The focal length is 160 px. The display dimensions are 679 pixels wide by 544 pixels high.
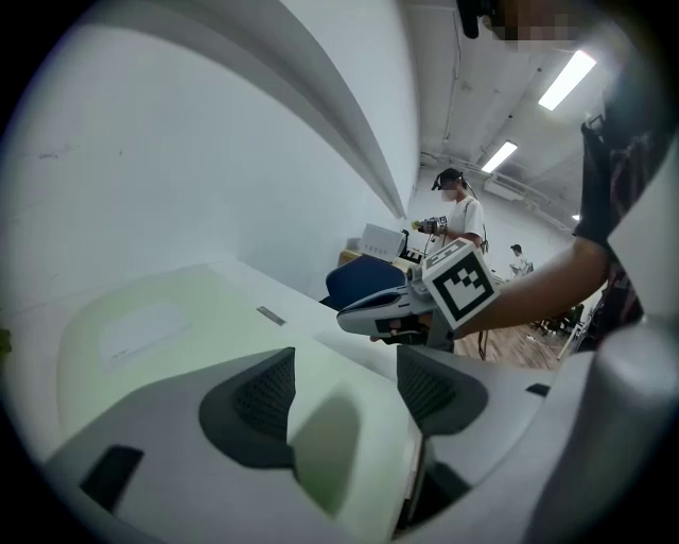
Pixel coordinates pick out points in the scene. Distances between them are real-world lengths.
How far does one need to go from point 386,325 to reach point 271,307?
0.786 feet

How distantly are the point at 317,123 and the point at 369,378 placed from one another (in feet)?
2.901

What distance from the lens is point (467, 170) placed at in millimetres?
2849

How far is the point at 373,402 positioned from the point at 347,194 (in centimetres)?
111.1

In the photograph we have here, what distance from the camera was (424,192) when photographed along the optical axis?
11.844ft

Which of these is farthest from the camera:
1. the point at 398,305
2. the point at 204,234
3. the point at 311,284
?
the point at 311,284

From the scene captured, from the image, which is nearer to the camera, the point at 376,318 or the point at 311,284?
the point at 376,318

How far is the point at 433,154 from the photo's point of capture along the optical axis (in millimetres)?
2863

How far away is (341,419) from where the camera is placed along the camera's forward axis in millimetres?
143

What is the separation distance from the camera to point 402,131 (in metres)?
1.150

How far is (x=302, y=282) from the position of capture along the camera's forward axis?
3.073 ft

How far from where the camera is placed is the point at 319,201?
0.798 meters

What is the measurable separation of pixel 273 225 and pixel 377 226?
2.689 feet

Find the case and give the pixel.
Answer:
(180,319)

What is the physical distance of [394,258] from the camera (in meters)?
1.199

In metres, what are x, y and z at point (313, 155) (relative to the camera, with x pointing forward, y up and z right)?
(0.621, 0.518, -0.125)

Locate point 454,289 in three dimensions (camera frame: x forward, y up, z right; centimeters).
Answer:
(13.4, -1.7, 10.8)

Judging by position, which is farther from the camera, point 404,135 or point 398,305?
point 404,135
